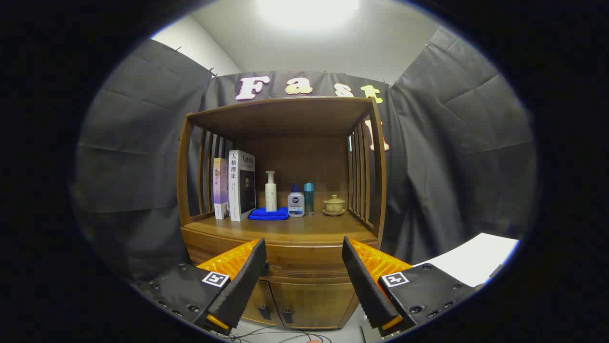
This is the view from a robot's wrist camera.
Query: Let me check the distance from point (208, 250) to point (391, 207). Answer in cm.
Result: approximately 117 cm
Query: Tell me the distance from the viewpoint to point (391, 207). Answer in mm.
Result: approximately 1041 mm
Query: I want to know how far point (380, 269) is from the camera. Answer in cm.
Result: approximately 8 cm
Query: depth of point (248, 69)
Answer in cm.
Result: approximately 255 cm
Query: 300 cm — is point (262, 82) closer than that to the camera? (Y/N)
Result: Y
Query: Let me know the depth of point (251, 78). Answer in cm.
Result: approximately 125 cm
